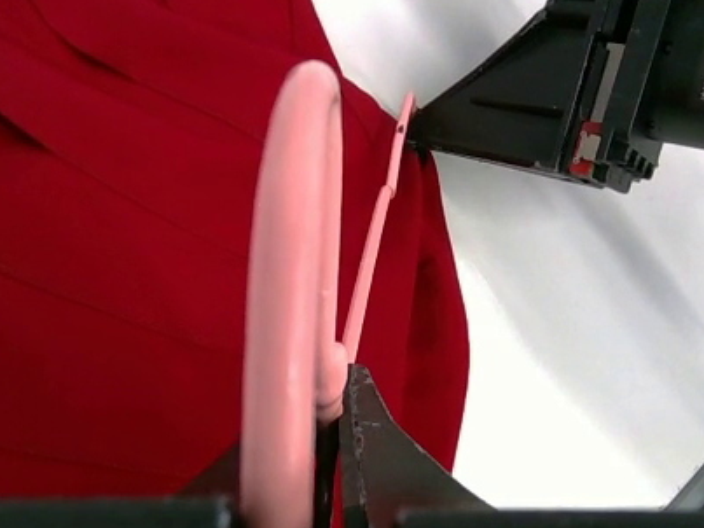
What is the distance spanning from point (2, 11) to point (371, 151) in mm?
161

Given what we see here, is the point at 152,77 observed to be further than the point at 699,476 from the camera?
No

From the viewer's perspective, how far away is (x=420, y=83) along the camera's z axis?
13.65 inches

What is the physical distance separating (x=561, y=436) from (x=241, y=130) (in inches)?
7.90

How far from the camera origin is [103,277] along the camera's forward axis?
251mm

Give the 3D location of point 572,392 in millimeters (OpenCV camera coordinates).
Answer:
(105, 62, 326)

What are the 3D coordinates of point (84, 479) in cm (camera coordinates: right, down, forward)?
(-9.4, 7.6, 23.3)

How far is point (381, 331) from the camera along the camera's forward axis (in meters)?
0.282

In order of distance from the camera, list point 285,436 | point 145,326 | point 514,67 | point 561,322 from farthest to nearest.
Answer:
point 561,322 > point 514,67 > point 145,326 > point 285,436

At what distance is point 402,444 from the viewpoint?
0.098m

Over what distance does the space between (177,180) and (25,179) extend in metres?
0.056

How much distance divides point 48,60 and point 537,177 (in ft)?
0.767

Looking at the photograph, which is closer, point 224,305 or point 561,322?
point 224,305

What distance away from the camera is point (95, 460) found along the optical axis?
23.5 cm

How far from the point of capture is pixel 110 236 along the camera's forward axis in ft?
0.842

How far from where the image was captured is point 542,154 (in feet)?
0.903

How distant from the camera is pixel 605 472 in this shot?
0.319 meters
